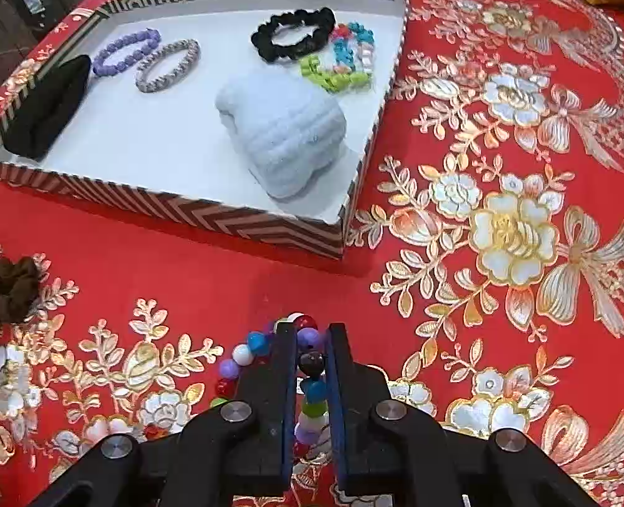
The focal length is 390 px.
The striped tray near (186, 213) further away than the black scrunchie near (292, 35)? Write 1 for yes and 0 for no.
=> 0
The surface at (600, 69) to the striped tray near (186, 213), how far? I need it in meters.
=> 0.328 meters
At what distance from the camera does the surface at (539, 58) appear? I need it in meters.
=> 0.234 meters
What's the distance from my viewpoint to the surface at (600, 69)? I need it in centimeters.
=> 22.2 centimeters
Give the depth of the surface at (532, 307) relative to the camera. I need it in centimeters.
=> 16.1 centimeters
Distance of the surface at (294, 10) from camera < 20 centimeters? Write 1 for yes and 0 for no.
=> 0
